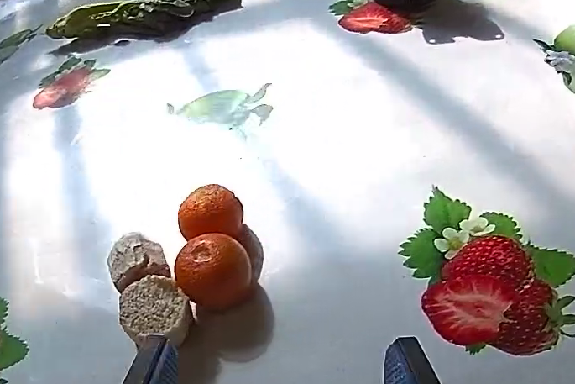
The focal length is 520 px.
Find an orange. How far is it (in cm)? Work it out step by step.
Pixel: (212, 268)
Edges: (196, 237), (231, 306)
Apparent span = sqrt((231 - 196)**2 + (306 - 237)**2) = 77 px
True span ~ 3.3 cm
Distance from the camera = focal length * true span / apparent span = 520 * 3.3 / 77 = 22.3 cm
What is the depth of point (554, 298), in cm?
19.3
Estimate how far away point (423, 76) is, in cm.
31.2
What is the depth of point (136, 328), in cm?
20.6
